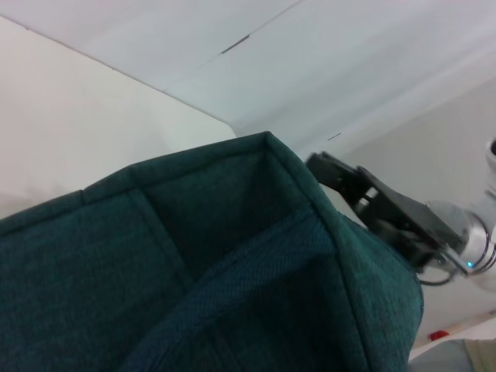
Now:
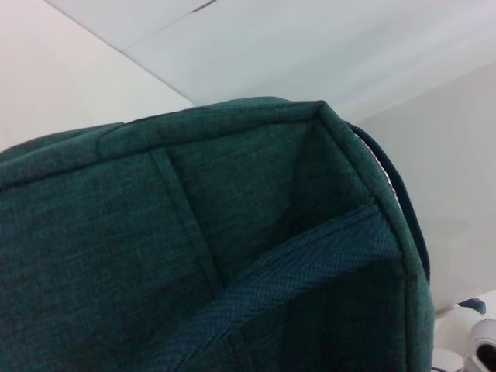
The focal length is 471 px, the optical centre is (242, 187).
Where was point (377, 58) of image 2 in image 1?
[403, 68]
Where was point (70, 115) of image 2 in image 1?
[125, 154]
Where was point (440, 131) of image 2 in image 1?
[481, 128]
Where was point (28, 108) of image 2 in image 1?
[92, 154]
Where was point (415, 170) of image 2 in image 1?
[457, 169]
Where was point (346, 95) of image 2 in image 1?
[378, 103]
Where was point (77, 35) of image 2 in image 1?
[126, 84]
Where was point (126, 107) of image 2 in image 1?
[170, 139]
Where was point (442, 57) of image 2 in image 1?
[472, 59]
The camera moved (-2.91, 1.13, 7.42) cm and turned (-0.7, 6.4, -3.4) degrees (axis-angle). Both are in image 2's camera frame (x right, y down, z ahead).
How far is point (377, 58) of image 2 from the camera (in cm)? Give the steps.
In image 1: (403, 68)
Lens distortion: small
Corrected for the turn = (403, 68) rotated by (0.7, -6.4, 3.4) degrees = (353, 74)
Parallax in x = 353 − 377 = -24 px
Pixels from centre = 353 − 242 = 111 px
Depth = (focal length × move right − pixels from centre × move ahead) / parallax = (471 × (-2.91) − 111 × 7.42) / (-24) = (-1370.61 − 823.62) / (-24) = -2194.23 / (-24) = 91.4 cm
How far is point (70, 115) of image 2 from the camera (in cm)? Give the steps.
In image 1: (125, 154)
Lens distortion: small
Corrected for the turn = (125, 154) rotated by (0.7, -6.4, 3.4) degrees = (70, 138)
Parallax in y = 138 − 115 = 23 px
Pixels from centre = 138 − 187 = -49 px
Depth = (focal length × move down − pixels from centre × move ahead) / parallax = (471 × 1.13 − (-49) × 7.42) / 23 = (532.23 − (-363.58)) / 23 = 895.81 / 23 = 38.9 cm
